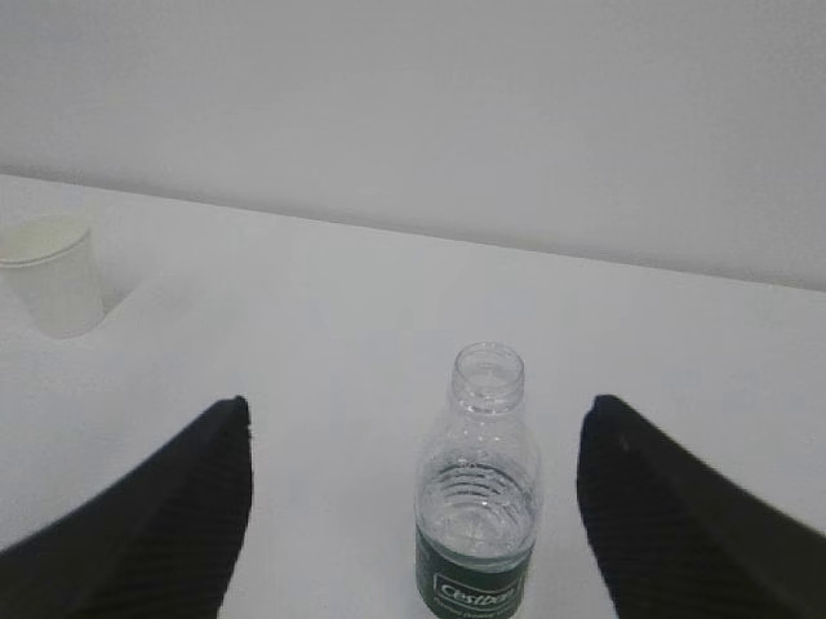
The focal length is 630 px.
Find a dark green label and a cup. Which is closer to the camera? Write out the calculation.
Dark green label: pixel (454, 592), depth: about 29.8 cm
Cup: pixel (47, 261), depth: about 48.4 cm
Compare the depths: 29.8 < 48.4
Closer to the camera: dark green label
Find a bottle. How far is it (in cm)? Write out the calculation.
Location: (478, 471)
Edge pixels: (416, 481), (540, 481)
Size in pixels = 540 - 416 = 124 px
Actual size: about 5.6 cm
Distance from the camera = focal length * actual size / size in pixels = 630 * 5.6 / 124 = 28.5 cm
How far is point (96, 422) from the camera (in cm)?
45.6
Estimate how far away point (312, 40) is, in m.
0.585
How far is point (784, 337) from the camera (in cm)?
52.3
